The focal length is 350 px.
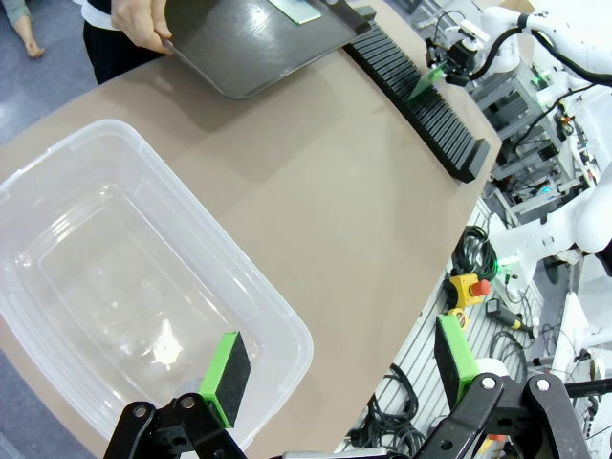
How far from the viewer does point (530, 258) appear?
2.765ft

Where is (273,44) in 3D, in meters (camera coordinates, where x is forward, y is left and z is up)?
(0.504, 0.053, 0.309)

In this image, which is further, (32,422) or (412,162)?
(32,422)

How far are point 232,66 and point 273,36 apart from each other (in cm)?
11.3

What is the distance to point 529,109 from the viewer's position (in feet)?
6.634

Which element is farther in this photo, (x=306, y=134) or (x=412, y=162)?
(x=412, y=162)

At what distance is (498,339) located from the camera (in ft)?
2.854

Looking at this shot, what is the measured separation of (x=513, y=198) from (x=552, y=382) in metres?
3.205

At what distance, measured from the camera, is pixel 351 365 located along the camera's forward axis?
1.524ft

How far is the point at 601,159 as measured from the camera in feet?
6.066

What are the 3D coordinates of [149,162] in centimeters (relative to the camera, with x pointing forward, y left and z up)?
(31.4, 15.4, 7.2)

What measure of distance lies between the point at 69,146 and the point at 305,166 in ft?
1.138

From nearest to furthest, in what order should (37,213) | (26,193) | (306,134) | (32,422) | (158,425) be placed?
1. (158,425)
2. (26,193)
3. (37,213)
4. (306,134)
5. (32,422)

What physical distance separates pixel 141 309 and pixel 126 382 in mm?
86

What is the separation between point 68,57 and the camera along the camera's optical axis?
49.85 inches

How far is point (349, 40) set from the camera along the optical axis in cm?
56.7

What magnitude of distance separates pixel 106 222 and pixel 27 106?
137.4cm

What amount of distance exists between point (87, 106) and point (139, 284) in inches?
10.11

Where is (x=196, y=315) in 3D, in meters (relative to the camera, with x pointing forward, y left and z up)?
(0.387, 0.129, -0.095)

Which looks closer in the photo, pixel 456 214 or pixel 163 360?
pixel 163 360

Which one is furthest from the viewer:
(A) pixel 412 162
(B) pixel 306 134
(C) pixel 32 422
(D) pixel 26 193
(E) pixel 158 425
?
(C) pixel 32 422

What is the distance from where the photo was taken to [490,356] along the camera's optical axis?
83.3 cm

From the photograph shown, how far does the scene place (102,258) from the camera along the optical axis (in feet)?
1.152
